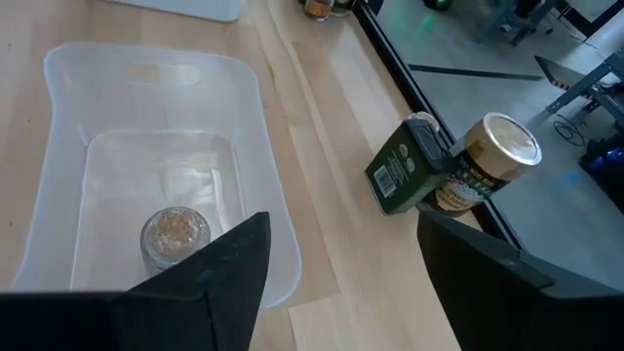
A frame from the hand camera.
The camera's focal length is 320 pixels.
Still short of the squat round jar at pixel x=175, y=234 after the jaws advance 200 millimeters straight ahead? No.
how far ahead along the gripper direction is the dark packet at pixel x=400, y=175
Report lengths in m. 0.183
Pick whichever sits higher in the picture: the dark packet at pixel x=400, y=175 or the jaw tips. The dark packet at pixel x=400, y=175.
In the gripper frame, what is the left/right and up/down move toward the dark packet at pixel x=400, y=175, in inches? right by 2.8 / down by 1.9
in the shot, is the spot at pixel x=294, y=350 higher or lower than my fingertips Lower.
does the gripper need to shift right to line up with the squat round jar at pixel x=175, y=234 No.
